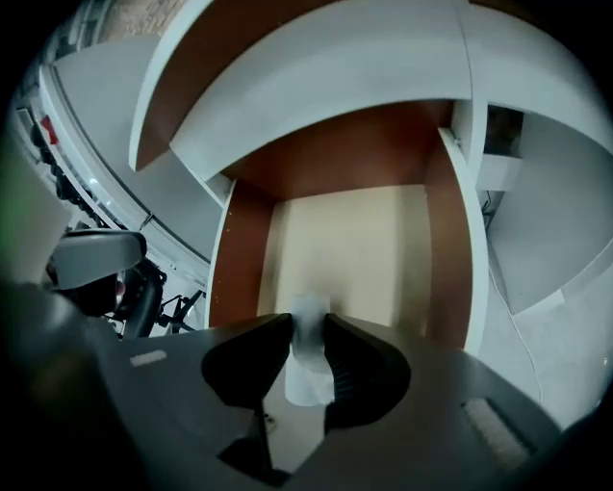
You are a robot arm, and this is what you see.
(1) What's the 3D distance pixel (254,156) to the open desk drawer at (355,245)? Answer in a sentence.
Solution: The vector from pixel (254,156) to the open desk drawer at (355,245) has a length of 18.7 cm.
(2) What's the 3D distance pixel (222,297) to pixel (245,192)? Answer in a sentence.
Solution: The vector from pixel (222,297) to pixel (245,192) has a length of 17.9 cm.
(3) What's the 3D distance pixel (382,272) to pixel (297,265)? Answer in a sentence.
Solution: The vector from pixel (382,272) to pixel (297,265) has a length of 12.9 cm.
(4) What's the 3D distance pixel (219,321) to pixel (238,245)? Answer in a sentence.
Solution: The vector from pixel (219,321) to pixel (238,245) has a length of 12.4 cm.
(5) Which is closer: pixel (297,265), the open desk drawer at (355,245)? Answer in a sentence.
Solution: Weighing pixel (297,265) against the open desk drawer at (355,245) for camera distance, the nearer is the open desk drawer at (355,245).
